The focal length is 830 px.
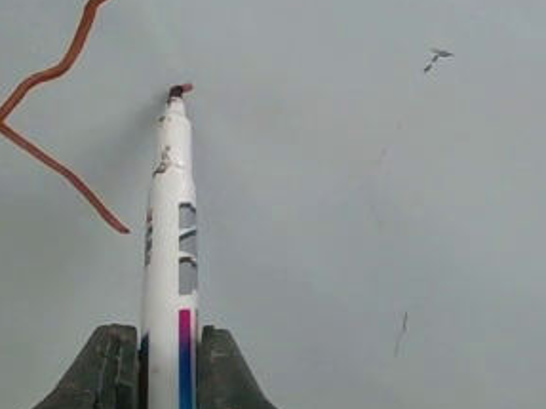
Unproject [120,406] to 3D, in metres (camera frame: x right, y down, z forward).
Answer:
(-0.020, 0.027, 0.107)

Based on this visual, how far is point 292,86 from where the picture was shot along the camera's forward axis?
0.20m

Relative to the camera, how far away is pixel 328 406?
0.27m

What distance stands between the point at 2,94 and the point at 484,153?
0.403 feet

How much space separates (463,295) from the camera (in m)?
0.25

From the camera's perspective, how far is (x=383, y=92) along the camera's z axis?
20.7 cm

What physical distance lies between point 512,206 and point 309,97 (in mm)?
68

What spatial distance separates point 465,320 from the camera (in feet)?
0.83

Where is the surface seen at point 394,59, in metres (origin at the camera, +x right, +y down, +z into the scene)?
(0.029, -0.034, 0.203)

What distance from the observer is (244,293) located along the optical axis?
0.774 ft

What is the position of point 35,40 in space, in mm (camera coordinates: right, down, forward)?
(-55, -37, 187)

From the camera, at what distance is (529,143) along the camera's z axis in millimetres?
221

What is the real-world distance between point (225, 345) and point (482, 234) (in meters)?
0.12

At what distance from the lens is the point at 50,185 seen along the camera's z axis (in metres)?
0.21

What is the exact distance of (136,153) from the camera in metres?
0.21
